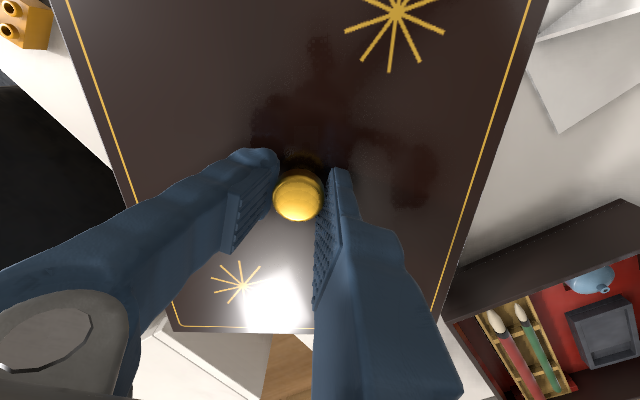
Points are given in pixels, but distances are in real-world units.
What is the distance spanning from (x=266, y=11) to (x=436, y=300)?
198mm

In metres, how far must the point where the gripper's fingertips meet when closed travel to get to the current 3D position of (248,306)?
0.107

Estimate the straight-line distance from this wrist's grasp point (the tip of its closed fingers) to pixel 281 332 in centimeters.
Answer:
12.6

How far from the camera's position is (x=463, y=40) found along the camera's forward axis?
0.367 feet

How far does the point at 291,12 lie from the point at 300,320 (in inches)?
7.48

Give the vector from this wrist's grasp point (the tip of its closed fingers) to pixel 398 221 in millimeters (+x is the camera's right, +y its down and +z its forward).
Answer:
(45, 17, 10)

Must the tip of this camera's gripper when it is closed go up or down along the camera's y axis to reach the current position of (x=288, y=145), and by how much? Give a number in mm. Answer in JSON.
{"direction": "up", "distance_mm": 23}

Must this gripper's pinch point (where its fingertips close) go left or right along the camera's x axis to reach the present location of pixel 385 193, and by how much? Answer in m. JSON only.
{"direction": "right", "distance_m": 0.035}

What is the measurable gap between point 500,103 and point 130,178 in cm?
19.3

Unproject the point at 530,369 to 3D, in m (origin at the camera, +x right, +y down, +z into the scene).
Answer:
(0.266, 0.214, 0.330)

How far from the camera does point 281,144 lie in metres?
0.133

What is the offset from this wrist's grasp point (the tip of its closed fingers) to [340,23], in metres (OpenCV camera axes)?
(0.007, -0.069, -0.035)

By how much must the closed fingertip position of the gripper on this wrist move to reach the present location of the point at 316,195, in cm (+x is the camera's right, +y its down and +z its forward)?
(-0.3, 0.2, -2.1)

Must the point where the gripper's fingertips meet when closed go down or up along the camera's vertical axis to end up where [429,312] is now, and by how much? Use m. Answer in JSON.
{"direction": "down", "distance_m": 0.031}

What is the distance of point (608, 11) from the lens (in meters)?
0.156

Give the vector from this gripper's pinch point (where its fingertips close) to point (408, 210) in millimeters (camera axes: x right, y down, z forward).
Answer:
(50, 11, 7)

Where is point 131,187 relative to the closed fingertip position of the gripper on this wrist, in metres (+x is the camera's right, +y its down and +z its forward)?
(-0.106, -0.002, 0.001)

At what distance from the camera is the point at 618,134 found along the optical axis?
0.230 meters

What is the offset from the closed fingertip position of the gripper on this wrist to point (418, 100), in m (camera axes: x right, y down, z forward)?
(0.045, -0.042, -0.021)

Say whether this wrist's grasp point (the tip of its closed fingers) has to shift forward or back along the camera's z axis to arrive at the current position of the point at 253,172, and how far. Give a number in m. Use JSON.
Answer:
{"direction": "back", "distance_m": 0.036}
